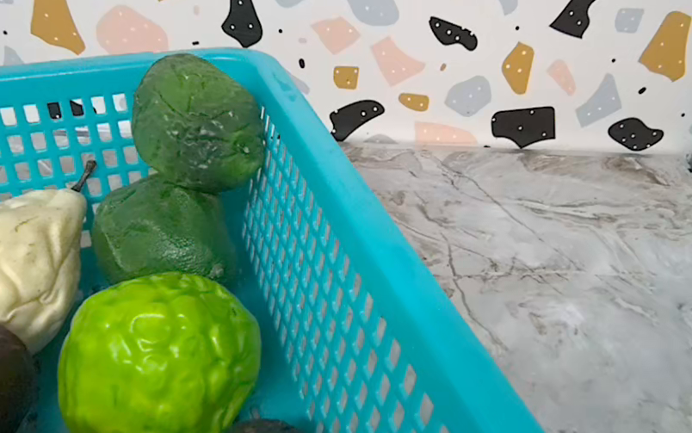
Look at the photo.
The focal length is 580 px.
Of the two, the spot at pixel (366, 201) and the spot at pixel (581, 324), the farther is the spot at pixel (581, 324).
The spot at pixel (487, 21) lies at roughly 18.0 in from the camera.
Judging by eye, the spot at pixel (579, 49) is 18.3 in from the camera.
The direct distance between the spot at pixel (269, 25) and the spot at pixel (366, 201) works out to 12.0 in.
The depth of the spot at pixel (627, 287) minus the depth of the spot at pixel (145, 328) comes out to 5.0 in.
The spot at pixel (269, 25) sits 18.5 in from the camera.
